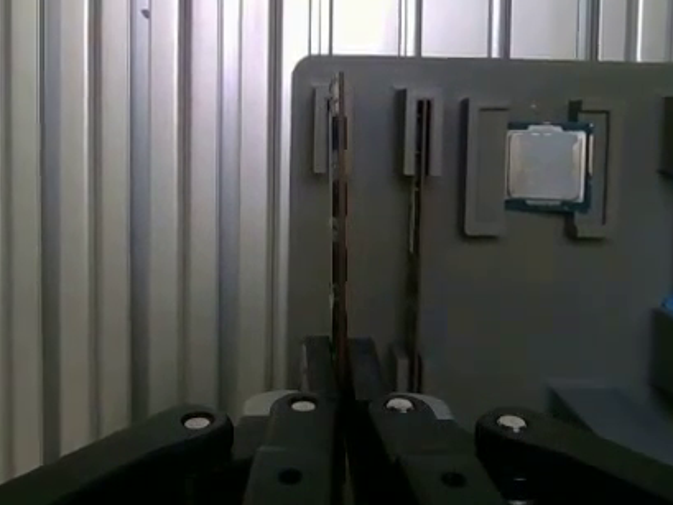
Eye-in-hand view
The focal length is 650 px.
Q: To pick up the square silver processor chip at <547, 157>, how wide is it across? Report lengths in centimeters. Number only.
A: 3.2
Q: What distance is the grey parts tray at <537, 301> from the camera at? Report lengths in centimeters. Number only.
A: 28.2
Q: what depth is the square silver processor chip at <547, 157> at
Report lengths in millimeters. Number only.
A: 270
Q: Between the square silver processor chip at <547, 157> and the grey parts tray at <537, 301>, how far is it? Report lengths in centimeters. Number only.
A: 6.4
